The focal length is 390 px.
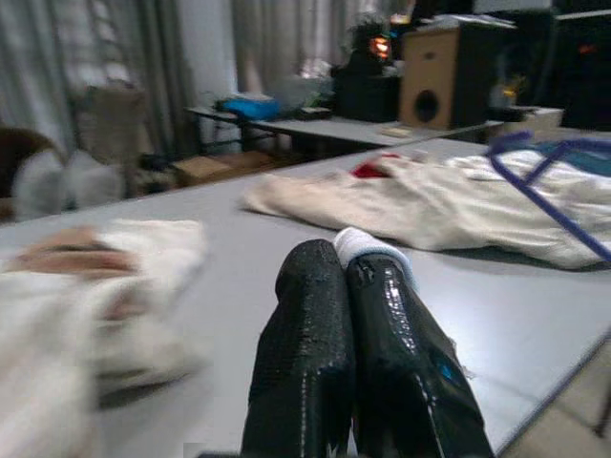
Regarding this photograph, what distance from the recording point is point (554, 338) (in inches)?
14.26

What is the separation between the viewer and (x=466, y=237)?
0.500 metres

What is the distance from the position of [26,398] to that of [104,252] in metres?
0.145

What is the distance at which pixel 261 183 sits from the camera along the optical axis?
27.47 inches

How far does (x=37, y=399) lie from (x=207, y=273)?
276mm

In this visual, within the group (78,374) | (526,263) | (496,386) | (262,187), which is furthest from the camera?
(262,187)

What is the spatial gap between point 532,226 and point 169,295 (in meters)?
0.451

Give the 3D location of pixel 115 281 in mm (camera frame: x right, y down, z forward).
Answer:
(-134, 35, 271)

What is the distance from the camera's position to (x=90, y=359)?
0.229m

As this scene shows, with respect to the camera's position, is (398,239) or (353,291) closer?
(353,291)

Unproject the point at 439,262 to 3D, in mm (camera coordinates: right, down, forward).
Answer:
(170, 41, 496)

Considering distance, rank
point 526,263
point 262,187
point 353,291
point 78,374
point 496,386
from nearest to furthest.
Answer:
point 353,291 → point 78,374 → point 496,386 → point 526,263 → point 262,187

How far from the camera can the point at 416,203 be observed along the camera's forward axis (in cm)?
57.8

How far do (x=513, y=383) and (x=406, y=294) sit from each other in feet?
1.000

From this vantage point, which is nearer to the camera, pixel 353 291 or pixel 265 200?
pixel 353 291

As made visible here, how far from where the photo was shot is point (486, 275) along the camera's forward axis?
46.5 centimetres

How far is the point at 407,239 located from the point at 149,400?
370 mm

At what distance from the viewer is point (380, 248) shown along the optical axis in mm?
87

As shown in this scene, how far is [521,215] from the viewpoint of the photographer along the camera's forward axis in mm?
509

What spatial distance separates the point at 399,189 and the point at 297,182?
18.0cm

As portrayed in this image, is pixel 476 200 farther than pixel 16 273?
Yes

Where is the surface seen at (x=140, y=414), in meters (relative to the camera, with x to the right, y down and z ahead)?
(-0.123, 0.136, 0.287)

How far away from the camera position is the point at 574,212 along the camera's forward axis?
1.603ft
